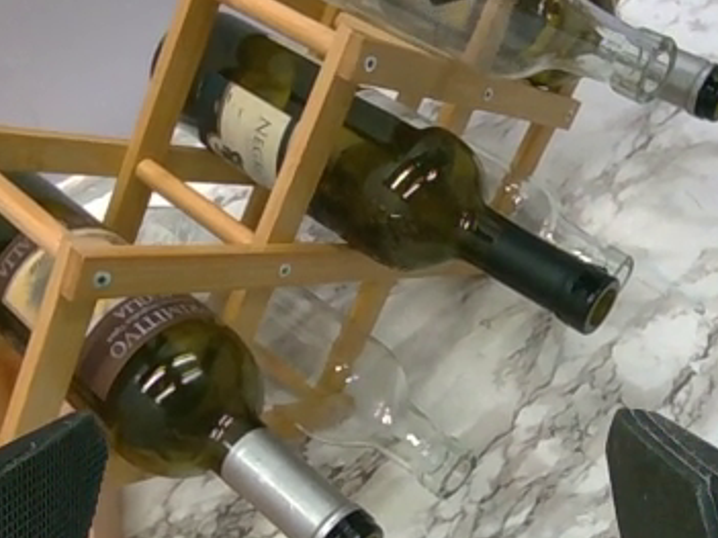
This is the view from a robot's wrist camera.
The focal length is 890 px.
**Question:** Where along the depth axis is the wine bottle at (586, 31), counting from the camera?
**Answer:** around 45.6 centimetres

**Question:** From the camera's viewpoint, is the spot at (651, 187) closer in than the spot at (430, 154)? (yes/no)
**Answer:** no

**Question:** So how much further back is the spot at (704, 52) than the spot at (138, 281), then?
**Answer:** around 34.2 centimetres

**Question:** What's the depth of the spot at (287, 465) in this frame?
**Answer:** around 35.7 centimetres

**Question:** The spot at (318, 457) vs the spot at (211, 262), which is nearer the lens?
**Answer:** the spot at (211, 262)

